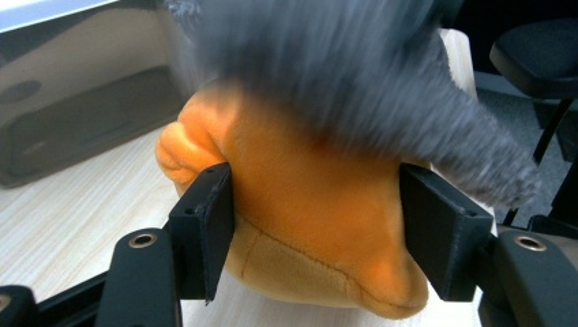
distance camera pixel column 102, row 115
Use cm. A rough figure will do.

27 centimeters

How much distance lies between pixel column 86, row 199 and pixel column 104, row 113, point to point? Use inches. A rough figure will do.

3 inches

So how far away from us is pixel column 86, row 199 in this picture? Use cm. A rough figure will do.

24 centimeters

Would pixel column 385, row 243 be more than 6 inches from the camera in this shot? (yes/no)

no

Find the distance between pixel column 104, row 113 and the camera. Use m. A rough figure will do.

0.27 meters

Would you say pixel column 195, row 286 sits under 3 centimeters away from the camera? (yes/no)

no

